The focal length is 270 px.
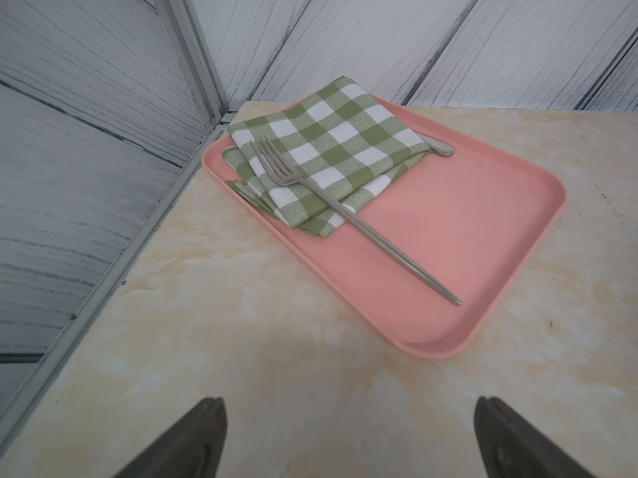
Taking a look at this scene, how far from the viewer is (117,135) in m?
0.306

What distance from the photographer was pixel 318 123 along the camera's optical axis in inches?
12.05

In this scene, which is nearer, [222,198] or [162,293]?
[162,293]

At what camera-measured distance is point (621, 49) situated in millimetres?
289

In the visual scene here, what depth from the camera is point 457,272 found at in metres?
0.189

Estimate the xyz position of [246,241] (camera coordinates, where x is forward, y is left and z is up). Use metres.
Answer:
(0.231, 0.060, -0.003)

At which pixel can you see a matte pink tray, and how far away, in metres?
[447, 216], 0.223 metres

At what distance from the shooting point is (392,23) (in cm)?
32.1

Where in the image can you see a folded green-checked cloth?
(335, 136)

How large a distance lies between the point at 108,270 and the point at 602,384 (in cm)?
41.8

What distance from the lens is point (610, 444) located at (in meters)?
0.123

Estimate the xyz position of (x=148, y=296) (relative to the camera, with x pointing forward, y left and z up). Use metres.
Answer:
(0.209, 0.126, -0.041)

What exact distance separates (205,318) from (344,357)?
0.101 meters

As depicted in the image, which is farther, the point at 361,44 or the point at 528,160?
the point at 361,44

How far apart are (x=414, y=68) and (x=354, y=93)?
0.100 metres

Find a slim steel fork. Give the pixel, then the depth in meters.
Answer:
[347, 216], 0.222 meters

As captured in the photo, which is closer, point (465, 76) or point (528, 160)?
point (528, 160)

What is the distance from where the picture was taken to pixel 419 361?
6.23 inches

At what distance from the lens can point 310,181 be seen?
9.53 inches

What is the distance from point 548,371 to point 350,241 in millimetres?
149
